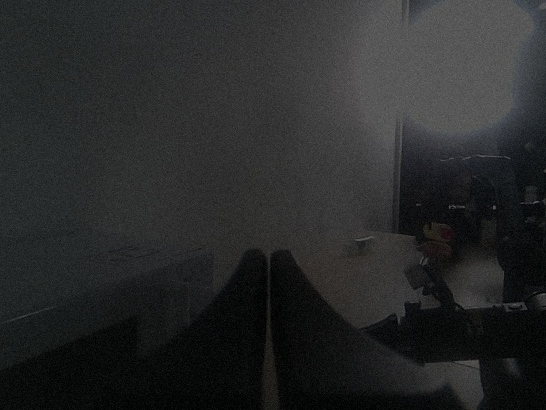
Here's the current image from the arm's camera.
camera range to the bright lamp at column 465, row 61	2.30 m
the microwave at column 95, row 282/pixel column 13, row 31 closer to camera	the microwave at column 95, row 282
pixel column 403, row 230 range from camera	2.65 m
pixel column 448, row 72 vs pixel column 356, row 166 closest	pixel column 356, row 166
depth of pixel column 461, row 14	2.26 m
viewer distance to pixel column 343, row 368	0.06 m
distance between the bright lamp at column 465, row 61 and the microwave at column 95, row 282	2.33 m
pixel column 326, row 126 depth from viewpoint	1.68 m
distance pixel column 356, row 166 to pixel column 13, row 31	1.55 m
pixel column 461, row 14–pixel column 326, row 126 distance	1.19 m
